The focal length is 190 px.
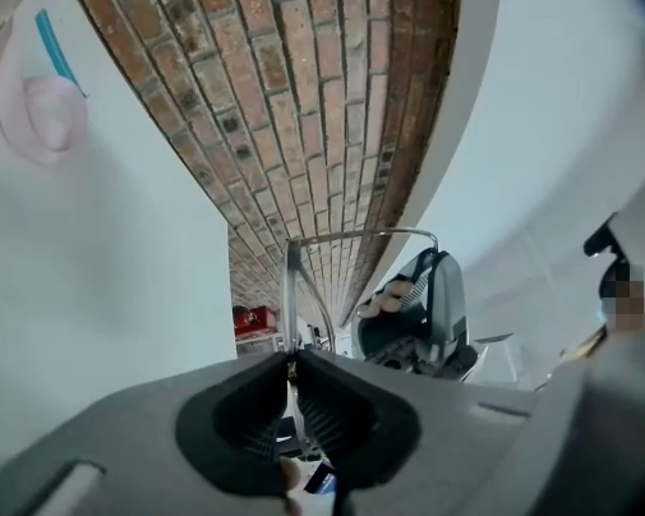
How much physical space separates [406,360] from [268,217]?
602mm

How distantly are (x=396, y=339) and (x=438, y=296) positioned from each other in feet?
0.235

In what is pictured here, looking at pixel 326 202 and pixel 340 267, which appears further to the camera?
pixel 340 267

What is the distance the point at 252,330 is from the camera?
1453 mm

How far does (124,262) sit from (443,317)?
1.218 ft

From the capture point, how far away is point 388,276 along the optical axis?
4.603 ft

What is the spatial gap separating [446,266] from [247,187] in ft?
1.710

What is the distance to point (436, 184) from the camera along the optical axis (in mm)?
576

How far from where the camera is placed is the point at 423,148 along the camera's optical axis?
59.0 cm

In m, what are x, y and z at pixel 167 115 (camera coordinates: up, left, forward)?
(0.297, 0.302, 0.264)

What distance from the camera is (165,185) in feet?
0.951

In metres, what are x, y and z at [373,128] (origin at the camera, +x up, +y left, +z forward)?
(0.356, -0.149, 0.477)

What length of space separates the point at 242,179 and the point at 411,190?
0.653 meters

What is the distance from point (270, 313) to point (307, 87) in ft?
5.188

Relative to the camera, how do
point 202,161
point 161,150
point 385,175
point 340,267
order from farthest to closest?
point 340,267 > point 385,175 > point 202,161 > point 161,150

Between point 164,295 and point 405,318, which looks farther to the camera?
point 164,295

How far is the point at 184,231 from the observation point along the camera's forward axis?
0.337m

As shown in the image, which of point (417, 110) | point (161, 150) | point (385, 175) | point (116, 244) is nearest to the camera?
point (116, 244)

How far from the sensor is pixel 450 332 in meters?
0.162

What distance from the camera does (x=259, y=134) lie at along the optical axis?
1.288 feet

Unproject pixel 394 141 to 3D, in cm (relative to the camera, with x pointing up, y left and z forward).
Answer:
(35.5, -22.6, 53.5)

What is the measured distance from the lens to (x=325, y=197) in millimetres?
671

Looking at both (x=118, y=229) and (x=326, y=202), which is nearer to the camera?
(x=118, y=229)
